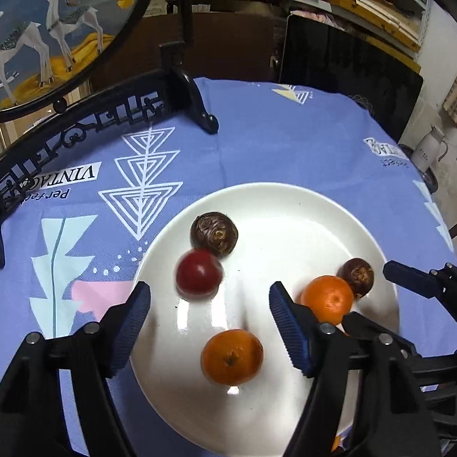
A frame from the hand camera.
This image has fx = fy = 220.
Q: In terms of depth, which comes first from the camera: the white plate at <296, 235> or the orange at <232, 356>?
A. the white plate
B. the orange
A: B. the orange
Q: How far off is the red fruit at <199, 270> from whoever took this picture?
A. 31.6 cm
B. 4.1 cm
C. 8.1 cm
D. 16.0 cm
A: D. 16.0 cm
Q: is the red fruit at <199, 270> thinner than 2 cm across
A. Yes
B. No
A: B. No
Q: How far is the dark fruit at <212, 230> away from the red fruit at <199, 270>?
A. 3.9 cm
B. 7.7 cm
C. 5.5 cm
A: A. 3.9 cm
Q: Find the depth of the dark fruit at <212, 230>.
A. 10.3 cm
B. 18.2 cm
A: B. 18.2 cm
